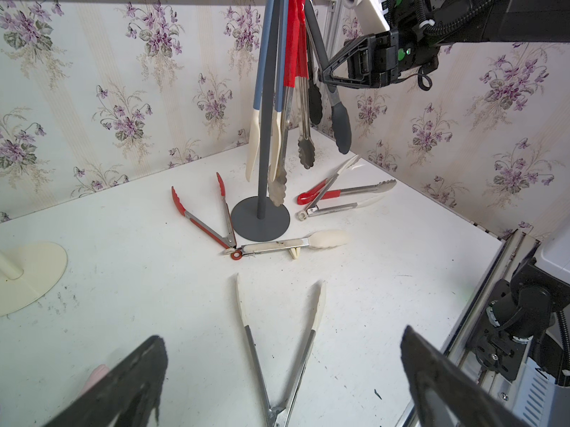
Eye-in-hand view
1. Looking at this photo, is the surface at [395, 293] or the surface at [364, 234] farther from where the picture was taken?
the surface at [364, 234]
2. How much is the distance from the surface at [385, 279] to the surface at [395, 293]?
31 millimetres
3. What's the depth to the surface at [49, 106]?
472 millimetres
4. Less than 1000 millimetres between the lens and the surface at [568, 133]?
yes
